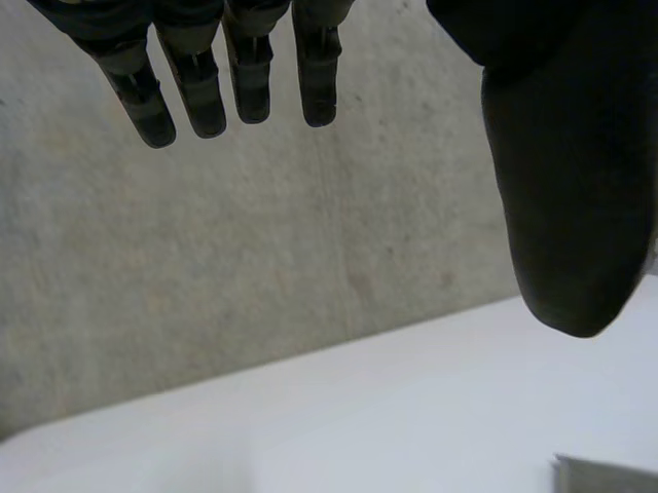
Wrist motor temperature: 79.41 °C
Out of the spot at 252,467 and the spot at 429,37, which one is the farther away? Answer: the spot at 429,37
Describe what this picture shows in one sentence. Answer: Black robotic fingers and a large dark rounded part reach in from the top of the view, over a plain grey concrete-like surface and a smooth white surface.
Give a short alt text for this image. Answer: Black robot fingers above grey and white surfaces
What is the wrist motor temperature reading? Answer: 79.41 °C
